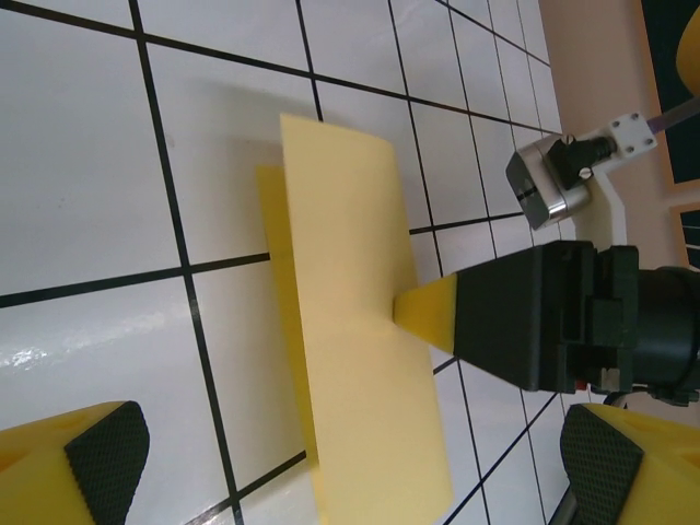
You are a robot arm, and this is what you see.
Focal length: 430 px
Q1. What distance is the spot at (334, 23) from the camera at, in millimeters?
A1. Roughly 273 mm from the viewpoint.

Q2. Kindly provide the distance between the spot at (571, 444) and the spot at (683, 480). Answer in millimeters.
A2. It comes to 29 mm.

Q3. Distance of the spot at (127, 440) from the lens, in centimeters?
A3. 8.7 cm.

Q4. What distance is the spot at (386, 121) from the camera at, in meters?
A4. Approximately 0.301 m.

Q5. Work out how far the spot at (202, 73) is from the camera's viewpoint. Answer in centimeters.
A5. Depth: 19.9 cm.

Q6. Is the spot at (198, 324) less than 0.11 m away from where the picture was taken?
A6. No.

